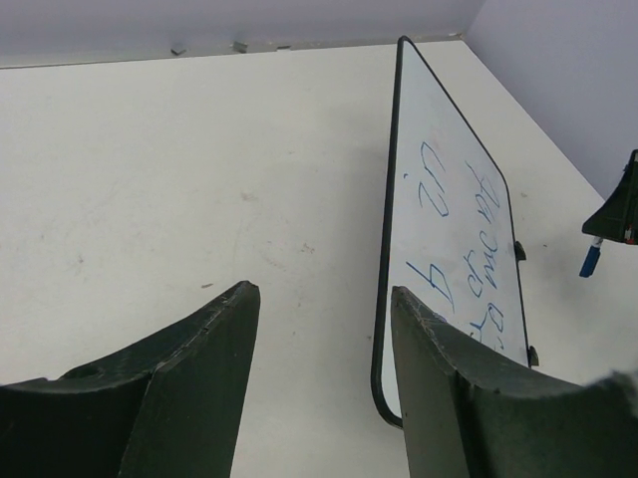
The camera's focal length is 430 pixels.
Who's closer to the camera, the spot at pixel (46, 316) or the spot at pixel (387, 332)? -> spot at pixel (387, 332)
Depth of the spot at pixel (71, 379) from the viewer, in centimetres? -> 6.9
Give the 3D distance separating the spot at pixel (166, 317) and the spot at pixel (46, 316). Answer in centimetres. -> 10.4
Depth reading at the spot at pixel (351, 90), in centimetres? -> 71.2
If you measured straight from the spot at pixel (71, 379) to the spot at pixel (249, 185) with a ruler, what would you get, in centimetres? -> 48.8
